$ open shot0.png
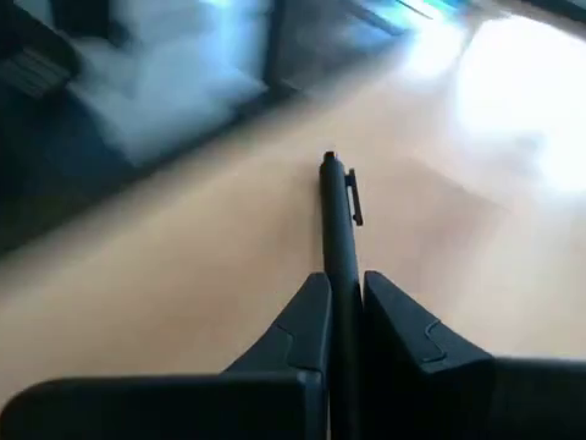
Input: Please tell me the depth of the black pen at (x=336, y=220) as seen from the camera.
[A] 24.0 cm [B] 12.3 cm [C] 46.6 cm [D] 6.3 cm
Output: B
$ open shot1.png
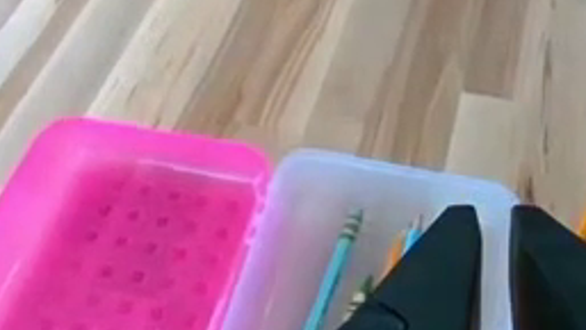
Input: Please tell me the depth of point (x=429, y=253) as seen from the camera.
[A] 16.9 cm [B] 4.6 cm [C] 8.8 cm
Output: C
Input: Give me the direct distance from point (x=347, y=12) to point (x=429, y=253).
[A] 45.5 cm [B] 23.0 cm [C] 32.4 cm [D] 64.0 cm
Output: A
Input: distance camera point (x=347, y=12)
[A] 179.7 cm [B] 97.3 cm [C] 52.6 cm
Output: C
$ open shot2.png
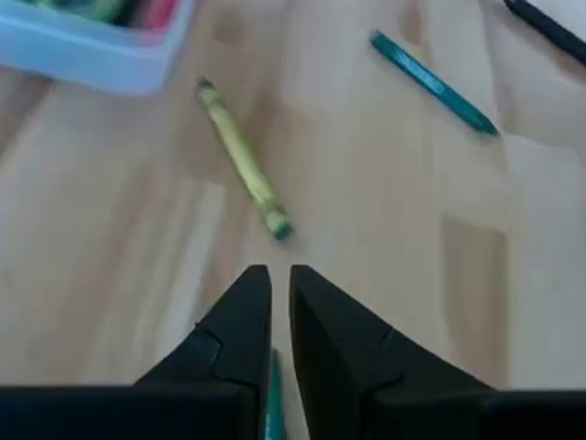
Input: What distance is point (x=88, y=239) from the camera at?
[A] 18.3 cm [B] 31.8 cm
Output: A
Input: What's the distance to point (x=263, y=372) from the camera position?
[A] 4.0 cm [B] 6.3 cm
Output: B
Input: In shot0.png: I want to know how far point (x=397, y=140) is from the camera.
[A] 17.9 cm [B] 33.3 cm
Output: A
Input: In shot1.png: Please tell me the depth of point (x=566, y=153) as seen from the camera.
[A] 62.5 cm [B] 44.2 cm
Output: B
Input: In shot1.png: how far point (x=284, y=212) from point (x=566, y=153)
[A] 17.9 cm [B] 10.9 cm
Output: A
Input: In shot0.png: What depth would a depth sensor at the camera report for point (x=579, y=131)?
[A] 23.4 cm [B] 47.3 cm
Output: A
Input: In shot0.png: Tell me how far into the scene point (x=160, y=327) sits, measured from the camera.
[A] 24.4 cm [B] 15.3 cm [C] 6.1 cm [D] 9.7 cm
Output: D
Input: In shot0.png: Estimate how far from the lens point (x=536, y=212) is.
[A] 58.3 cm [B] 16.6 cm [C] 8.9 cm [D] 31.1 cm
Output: B
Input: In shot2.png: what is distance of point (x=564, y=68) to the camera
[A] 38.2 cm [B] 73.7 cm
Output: A
